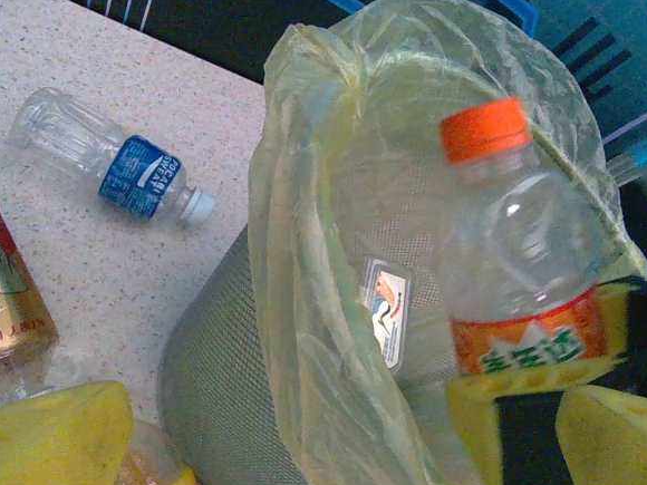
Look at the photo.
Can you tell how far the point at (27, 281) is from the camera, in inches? 11.3 in.
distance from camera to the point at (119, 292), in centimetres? That's 36.7 cm.
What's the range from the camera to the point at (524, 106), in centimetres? Looks like 27.1 cm.
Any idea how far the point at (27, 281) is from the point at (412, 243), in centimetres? Somewhere around 28.4 cm.
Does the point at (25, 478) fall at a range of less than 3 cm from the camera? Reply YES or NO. NO
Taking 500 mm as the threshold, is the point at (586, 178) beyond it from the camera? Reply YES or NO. NO
